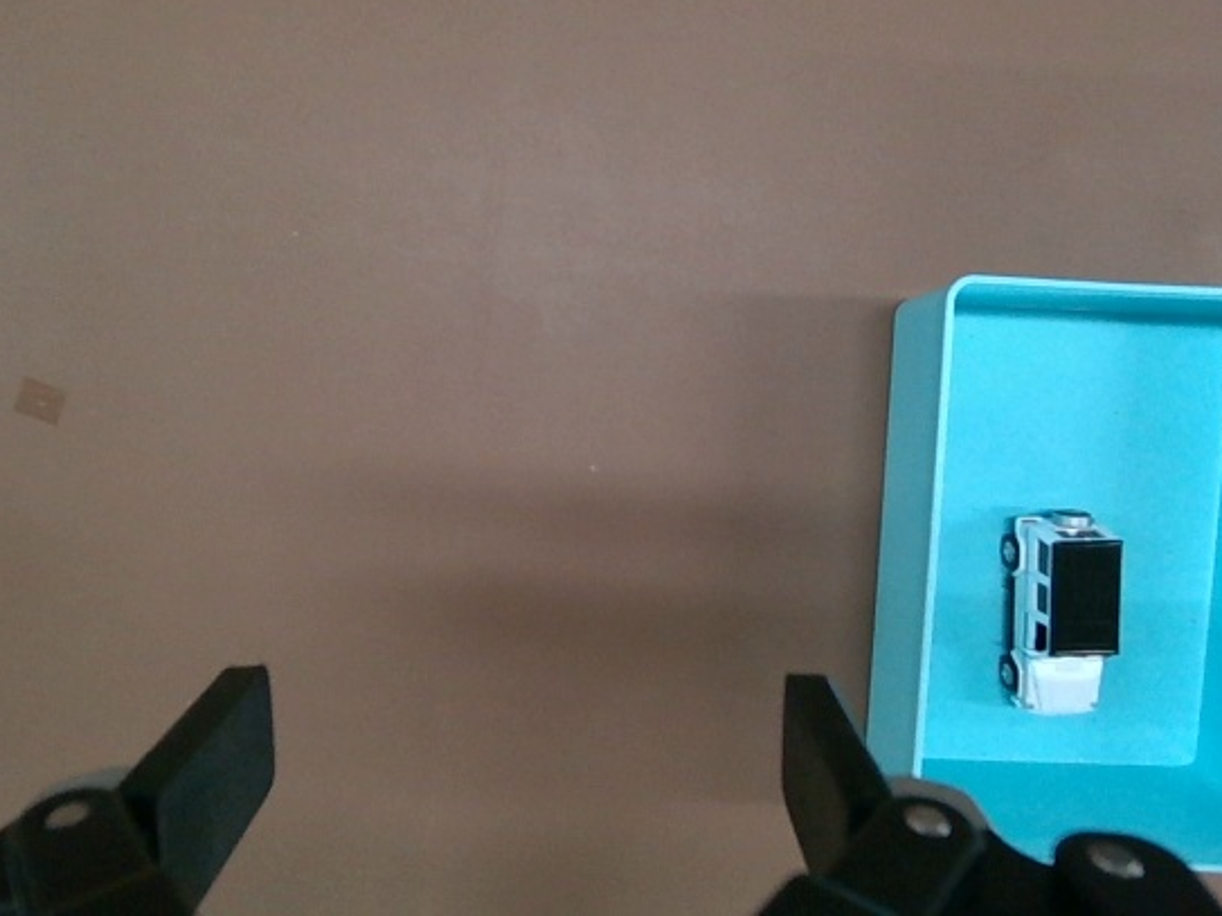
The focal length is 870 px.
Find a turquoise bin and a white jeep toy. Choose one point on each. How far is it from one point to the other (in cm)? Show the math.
Turquoise bin: at (1144, 408), depth: about 56.1 cm
White jeep toy: at (1061, 557), depth: about 51.3 cm
Offset in the image plane: about 11.8 cm
Depth offset = 56.1 - 51.3 = 4.8 cm
Total distance = sqrt(offset in the image plane^2 + depth offset^2) = sqrt(11.8^2 + 4.8^2) = 12.7 cm
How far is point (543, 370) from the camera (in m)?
0.556
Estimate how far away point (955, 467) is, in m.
0.562
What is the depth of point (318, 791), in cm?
56.9
